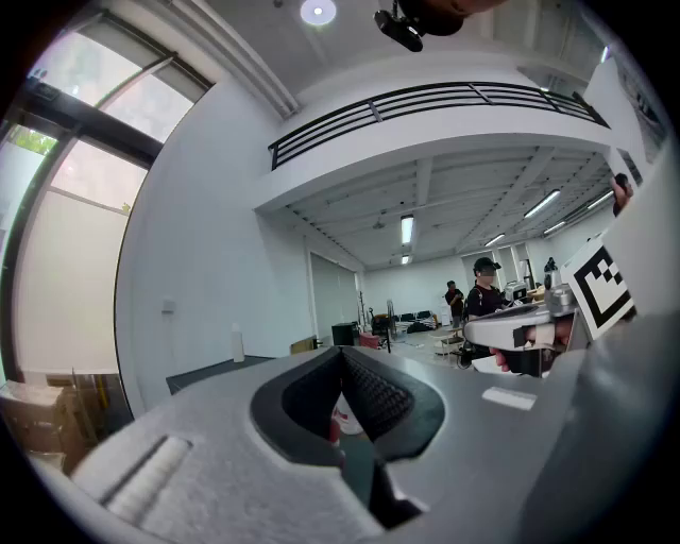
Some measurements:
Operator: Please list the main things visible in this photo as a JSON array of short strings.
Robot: ["gripper jaws", "people", "balcony railing", "ceiling lights", "windows", "cardboard boxes", "white bottle", "black-and-white square marker"]
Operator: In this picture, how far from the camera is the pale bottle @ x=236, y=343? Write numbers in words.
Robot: Eighty-nine centimetres.
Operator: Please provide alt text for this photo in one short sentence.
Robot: A fisheye view past a gripper's dark jaws shows a bright, white-walled workspace with people in the background.
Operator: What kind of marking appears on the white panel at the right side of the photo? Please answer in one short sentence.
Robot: The panel bears a black-and-white, blocky square pattern resembling a fiducial marker.
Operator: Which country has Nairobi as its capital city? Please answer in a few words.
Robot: Kenya
